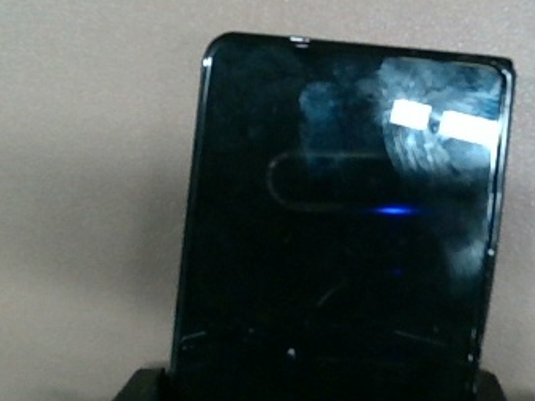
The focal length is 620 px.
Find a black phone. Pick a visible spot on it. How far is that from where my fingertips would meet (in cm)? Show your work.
Where the fingertips would meet: at (320, 393), depth ≈ 16.4 cm
Black phone: at (348, 164), depth ≈ 13.3 cm
Ahead = object depth - fingertip depth = 13.3 - 16.4 = -3.1 cm
Right of the fingertips ≈ 0.8 cm
Down from the fingertips ≈ -6.1 cm
Distance = √(ahead² + right² + down²) = √((-3.1)² + 0.8² + (-6.1)²) = 6.9 cm
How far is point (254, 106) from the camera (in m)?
0.134
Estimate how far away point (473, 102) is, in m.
0.130
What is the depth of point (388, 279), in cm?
13.4
